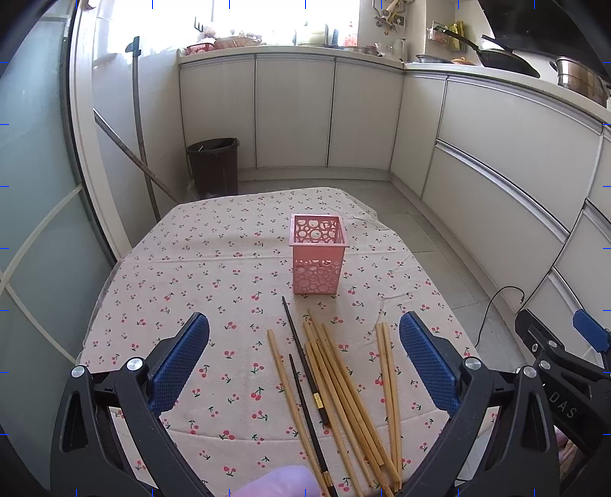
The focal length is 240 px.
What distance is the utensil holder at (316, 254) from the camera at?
30.8 cm

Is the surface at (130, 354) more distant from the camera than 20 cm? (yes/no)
yes

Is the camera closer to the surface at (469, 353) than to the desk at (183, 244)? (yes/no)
yes

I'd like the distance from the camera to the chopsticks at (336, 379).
25.5 cm

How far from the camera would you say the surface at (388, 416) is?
21.1 cm

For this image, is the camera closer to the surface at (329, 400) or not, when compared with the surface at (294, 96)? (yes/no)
yes

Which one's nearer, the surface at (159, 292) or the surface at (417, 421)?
the surface at (417, 421)

